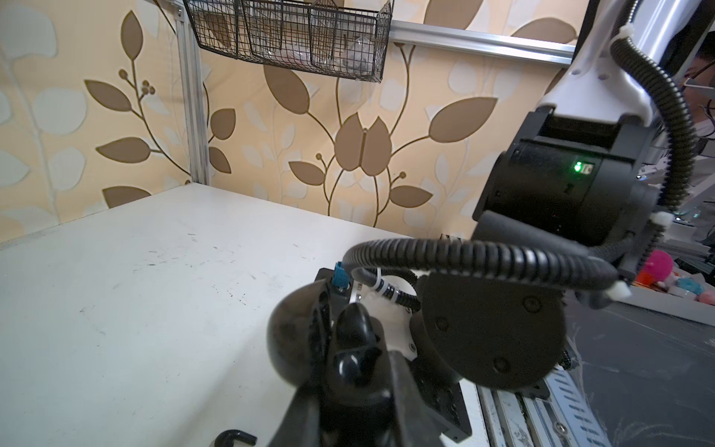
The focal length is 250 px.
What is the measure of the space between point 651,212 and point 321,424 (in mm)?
194

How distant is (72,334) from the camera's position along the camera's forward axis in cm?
27.4

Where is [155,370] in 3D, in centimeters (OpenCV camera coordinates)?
(-20.7, 14.1, 25.5)

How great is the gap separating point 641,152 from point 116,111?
0.78 m

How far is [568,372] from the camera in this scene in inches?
13.21

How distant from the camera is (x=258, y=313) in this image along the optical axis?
0.34 m

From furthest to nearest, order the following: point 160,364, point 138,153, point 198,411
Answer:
1. point 138,153
2. point 160,364
3. point 198,411

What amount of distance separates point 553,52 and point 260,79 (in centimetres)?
64.7

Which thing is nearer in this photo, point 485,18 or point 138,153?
point 485,18

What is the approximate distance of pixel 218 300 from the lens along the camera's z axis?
1.140 ft

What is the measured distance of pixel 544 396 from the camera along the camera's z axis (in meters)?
0.29

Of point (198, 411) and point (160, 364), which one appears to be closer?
point (198, 411)

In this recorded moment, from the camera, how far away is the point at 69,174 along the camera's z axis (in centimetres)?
46.4

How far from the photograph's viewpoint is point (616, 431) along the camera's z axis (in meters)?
0.28

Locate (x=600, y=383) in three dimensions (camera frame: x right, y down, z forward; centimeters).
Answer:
(32.0, 19.7, 32.8)

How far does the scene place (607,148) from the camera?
0.506 ft

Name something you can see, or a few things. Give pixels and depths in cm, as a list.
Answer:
- black charging case [302,340]: 7.3 cm

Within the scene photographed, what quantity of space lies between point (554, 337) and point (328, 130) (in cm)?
63.3
